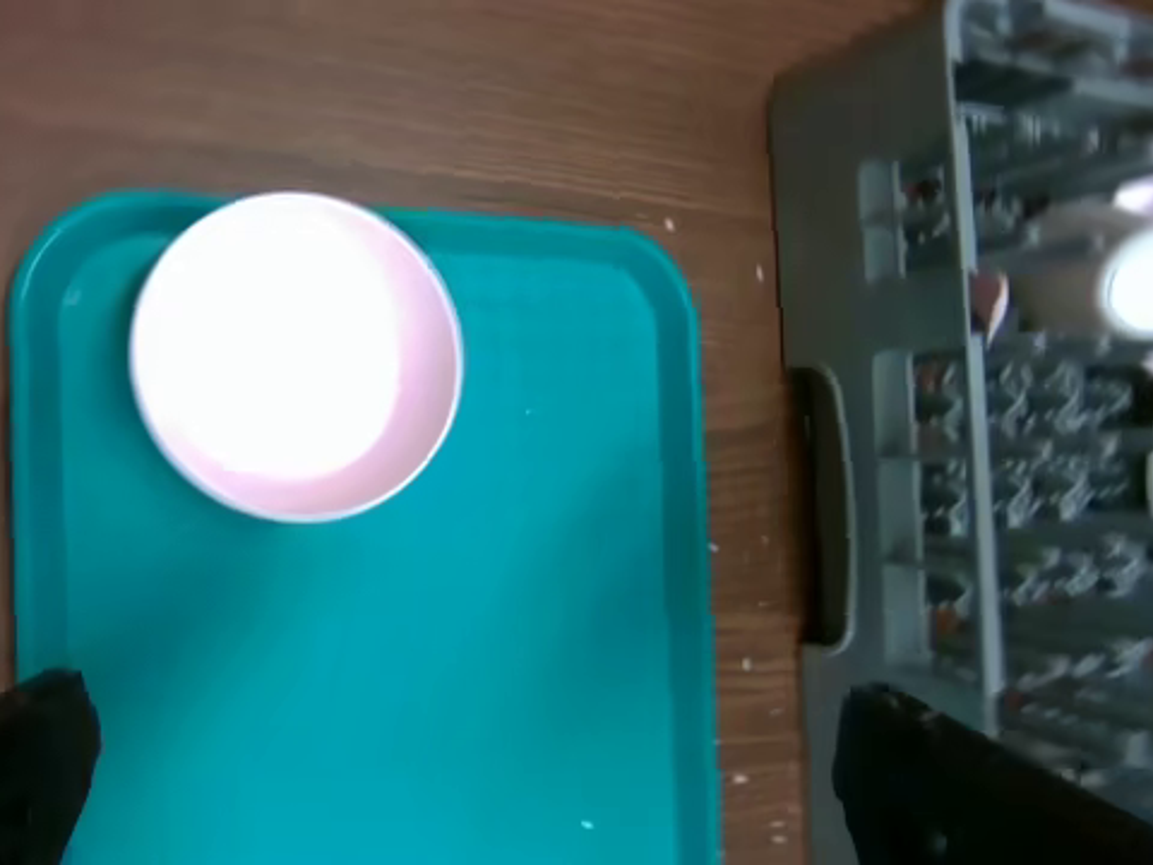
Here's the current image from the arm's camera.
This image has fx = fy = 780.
### Swinging the camera right or left would put the teal tray near [399, 683] closer to the centre of view. Which is it?
left

### If the camera pans right, will the bowl near [299, 364] drift toward the middle of the frame?
no

